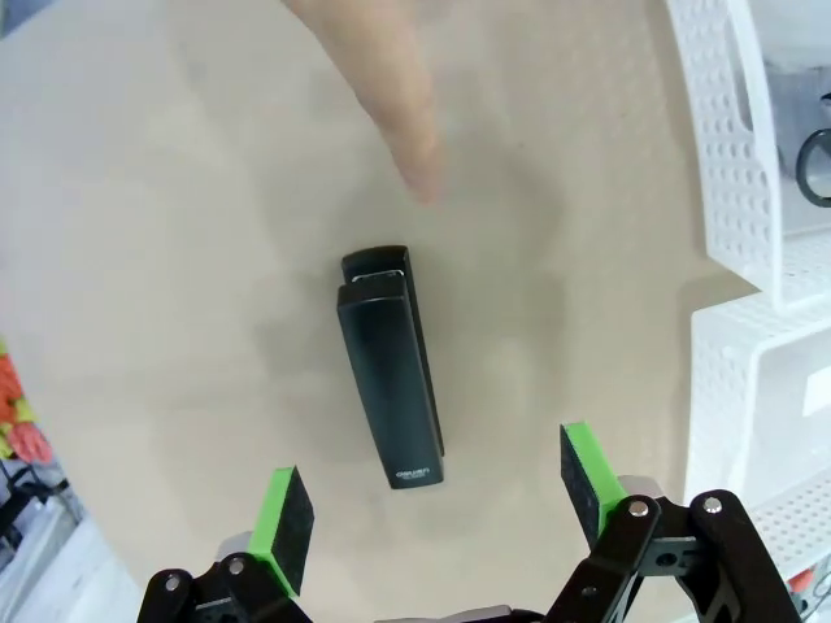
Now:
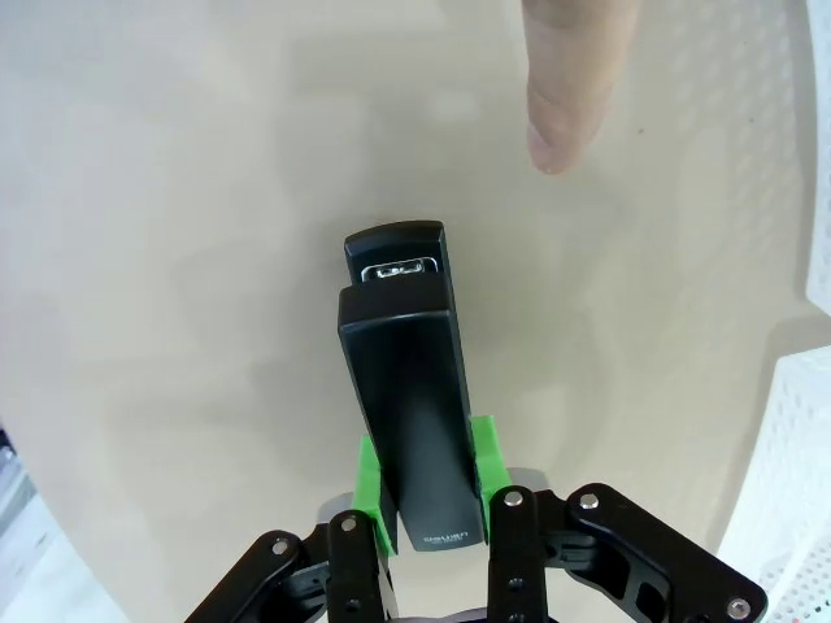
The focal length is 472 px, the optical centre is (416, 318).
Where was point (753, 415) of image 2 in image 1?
[682, 363]
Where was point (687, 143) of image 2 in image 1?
[564, 145]
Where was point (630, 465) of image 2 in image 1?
[572, 414]
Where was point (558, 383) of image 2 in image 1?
[492, 348]
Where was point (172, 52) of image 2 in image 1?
[172, 134]
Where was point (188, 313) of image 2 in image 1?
[205, 325]
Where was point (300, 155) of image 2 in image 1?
[273, 200]
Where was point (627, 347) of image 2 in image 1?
[544, 313]
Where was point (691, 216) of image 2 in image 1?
[578, 202]
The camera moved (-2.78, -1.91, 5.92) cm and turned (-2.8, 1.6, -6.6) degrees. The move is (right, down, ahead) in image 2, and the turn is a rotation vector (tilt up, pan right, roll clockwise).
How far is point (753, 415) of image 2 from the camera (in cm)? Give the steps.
In image 1: (682, 363)
Lens distortion: too large to triangulate
Depth by eye ≈ 20.1 cm
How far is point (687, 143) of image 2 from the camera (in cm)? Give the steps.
In image 1: (564, 145)
Lens distortion: too large to triangulate
Depth by eye ≈ 15.3 cm
